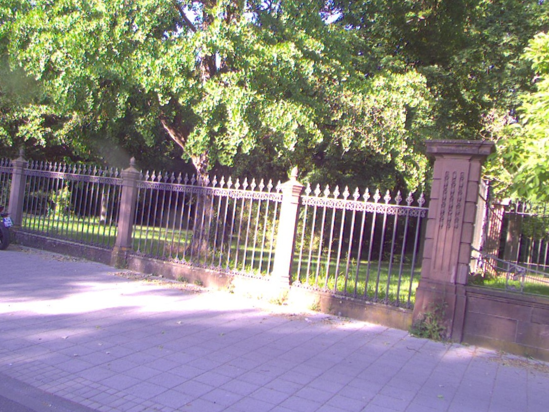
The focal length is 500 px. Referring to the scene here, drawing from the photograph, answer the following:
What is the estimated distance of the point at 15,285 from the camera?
7.49 meters

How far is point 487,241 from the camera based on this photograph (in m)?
14.2

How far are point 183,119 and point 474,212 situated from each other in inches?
263

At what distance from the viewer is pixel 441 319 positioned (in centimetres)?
710

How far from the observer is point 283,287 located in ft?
27.2

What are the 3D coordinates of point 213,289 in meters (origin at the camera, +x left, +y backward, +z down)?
(1.13, -8.99, 1.47)

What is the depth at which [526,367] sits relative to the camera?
245 inches

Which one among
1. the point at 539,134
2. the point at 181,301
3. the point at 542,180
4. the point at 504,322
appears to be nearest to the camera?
the point at 542,180

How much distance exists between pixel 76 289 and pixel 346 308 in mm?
4315

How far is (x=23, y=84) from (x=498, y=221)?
42.4ft

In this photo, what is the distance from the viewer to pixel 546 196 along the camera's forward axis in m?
5.98

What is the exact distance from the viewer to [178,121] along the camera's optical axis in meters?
12.2

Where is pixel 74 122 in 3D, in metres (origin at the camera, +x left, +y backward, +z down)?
(6.59, -16.01, -2.64)

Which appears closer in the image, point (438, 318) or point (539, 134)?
point (539, 134)

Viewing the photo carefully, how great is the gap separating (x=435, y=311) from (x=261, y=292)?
2.86 m

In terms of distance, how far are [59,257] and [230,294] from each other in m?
4.20

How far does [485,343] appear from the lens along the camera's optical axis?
23.0ft

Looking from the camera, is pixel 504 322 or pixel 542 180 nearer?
pixel 542 180

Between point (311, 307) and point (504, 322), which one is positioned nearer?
point (504, 322)

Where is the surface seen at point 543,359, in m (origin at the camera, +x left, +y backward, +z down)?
(-3.48, -6.71, 1.93)

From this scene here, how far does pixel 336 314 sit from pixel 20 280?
5190 millimetres

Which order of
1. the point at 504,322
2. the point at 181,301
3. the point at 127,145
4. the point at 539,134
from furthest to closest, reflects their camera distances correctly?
1. the point at 127,145
2. the point at 181,301
3. the point at 504,322
4. the point at 539,134

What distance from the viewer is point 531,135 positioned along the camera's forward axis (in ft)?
22.1
